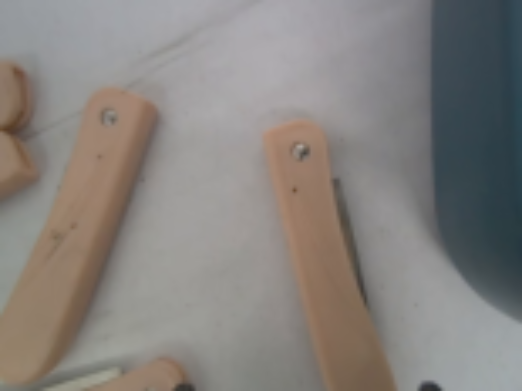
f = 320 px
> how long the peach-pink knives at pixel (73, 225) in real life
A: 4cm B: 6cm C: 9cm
C
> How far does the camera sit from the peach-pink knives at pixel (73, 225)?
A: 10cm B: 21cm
A
